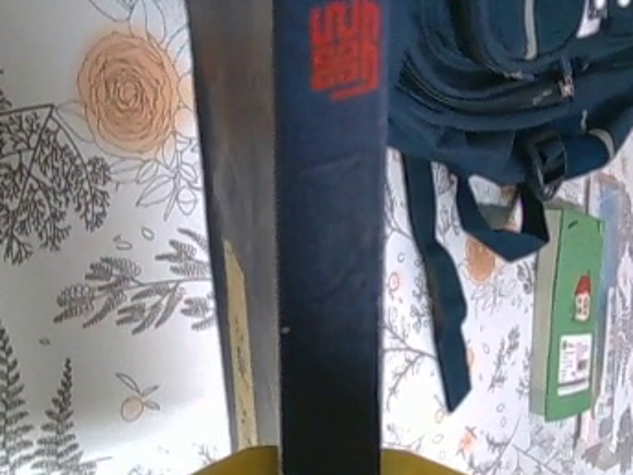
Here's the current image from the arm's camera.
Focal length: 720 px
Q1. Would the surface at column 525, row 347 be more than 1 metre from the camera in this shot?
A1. no

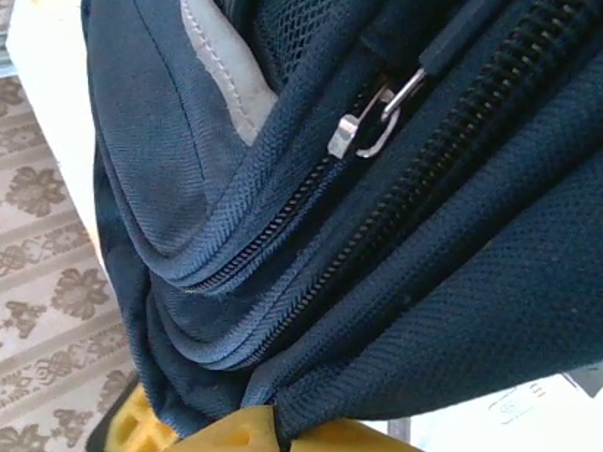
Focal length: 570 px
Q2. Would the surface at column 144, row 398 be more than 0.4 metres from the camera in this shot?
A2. no

